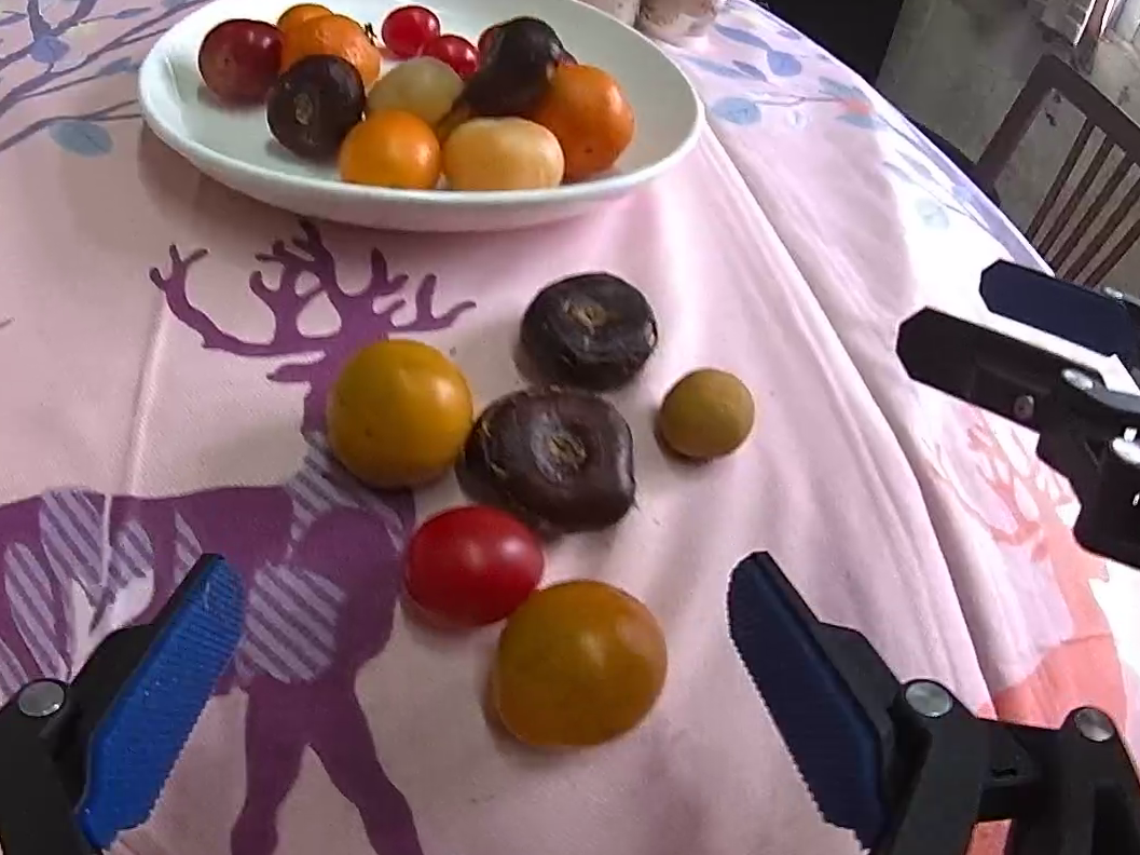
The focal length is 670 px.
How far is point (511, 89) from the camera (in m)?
0.22
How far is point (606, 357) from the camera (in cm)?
18.9
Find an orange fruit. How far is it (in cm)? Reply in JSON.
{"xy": [580, 661], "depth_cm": 12.1}
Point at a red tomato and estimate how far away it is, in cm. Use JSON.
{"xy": [472, 562], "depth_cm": 14.0}
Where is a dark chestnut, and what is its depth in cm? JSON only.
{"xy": [550, 456], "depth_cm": 16.5}
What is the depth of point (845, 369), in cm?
22.6
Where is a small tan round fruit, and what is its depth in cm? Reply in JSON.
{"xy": [706, 417], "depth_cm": 18.3}
